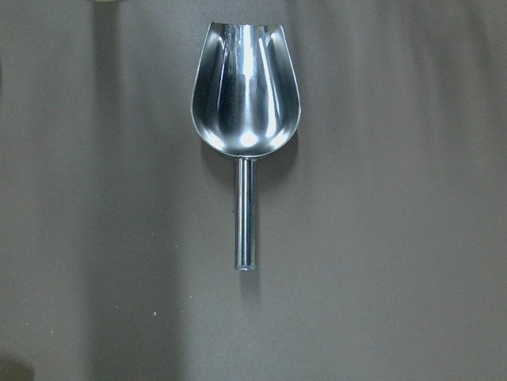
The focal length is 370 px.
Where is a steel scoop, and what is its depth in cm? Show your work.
Location: (245, 104)
Edge pixels: (240, 270), (249, 25)
Span in pixels = sqrt((249 - 240)**2 + (270 - 25)**2) = 245 px
Physical span ~ 23.0 cm
Distance from the camera = focal length * physical span / span in pixels = 370 * 23.0 / 245 = 34.7 cm
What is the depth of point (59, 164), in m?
0.351
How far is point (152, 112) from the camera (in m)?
0.358
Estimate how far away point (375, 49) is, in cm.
37.0
